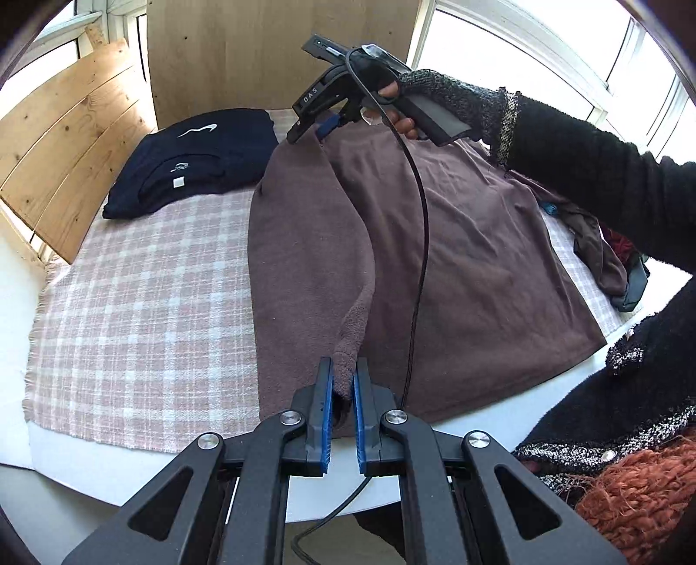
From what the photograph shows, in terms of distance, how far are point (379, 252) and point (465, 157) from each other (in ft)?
1.005

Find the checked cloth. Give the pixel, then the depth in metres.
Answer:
(143,304), 0.244 metres

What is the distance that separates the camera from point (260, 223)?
0.278 meters

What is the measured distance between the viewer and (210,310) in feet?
0.832

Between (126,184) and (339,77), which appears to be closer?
(339,77)

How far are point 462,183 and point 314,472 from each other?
1.440ft

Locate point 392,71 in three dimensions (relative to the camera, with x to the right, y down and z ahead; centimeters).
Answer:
(5.0, -23.4, 20.5)

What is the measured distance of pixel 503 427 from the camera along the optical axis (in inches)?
8.89

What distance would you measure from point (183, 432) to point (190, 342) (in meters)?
0.091

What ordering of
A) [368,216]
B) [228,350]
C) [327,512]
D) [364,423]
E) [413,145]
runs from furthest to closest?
[413,145] > [368,216] > [228,350] > [327,512] > [364,423]

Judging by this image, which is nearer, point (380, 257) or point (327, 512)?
point (327, 512)

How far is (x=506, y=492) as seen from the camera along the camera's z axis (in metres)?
0.049

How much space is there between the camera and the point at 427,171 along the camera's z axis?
0.378 metres

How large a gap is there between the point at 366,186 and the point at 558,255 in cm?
37.0

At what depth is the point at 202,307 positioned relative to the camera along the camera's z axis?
0.253 m

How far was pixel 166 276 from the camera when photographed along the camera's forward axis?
26.4 cm

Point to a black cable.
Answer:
(426, 244)

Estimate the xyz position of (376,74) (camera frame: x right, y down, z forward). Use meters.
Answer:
(0.033, -0.226, 0.206)

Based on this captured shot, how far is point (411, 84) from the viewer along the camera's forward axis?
203 mm
